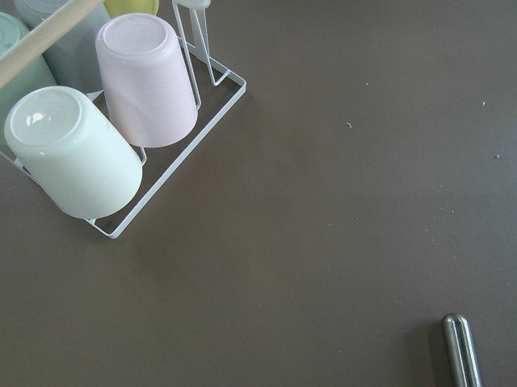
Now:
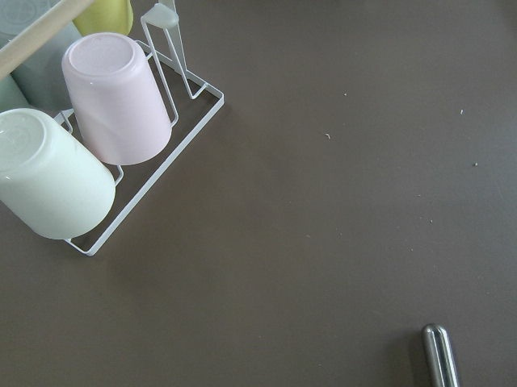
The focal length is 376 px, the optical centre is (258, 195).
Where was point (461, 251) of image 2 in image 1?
[482, 243]
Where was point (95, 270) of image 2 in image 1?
[118, 253]
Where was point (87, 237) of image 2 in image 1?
[112, 219]
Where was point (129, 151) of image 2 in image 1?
[157, 133]
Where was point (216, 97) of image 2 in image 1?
[238, 85]
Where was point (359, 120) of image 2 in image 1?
[380, 110]
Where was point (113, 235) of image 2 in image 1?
[135, 219]
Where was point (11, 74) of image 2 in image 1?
[43, 54]
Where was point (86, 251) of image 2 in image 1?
[110, 234]
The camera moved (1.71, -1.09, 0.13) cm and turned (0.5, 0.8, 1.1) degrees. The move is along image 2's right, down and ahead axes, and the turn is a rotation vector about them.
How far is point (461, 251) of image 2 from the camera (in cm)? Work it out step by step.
Match in image 1: (482, 243)
Lens distortion: small
With the camera's turn undone = (482, 243) rotated by (-0.5, -0.8, -1.1) degrees = (476, 242)
Disparity in x = 476 − 461 = 15 px
Pixels from centre = 476 − 258 = 218 px
Depth = (focal length × move right − pixels from centre × move ahead) ÷ disparity = (376 × 1.71 − 218 × 0.13) ÷ 15 = (642.96 − 28.34) ÷ 15 = 614.62 ÷ 15 = 41.0 cm
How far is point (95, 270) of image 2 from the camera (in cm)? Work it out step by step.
Match in image 1: (118, 253)
Lens distortion: small
With the camera's turn undone = (118, 253) rotated by (-0.5, -0.8, -1.1) degrees = (113, 259)
Disparity in x = 113 − 95 = 18 px
Pixels from centre = 113 − 258 = -145 px
Depth = (focal length × move right − pixels from centre × move ahead) ÷ disparity = (376 × 1.71 − (-145) × 0.13) ÷ 18 = (642.96 − (-18.85)) ÷ 18 = 661.81 ÷ 18 = 36.8 cm
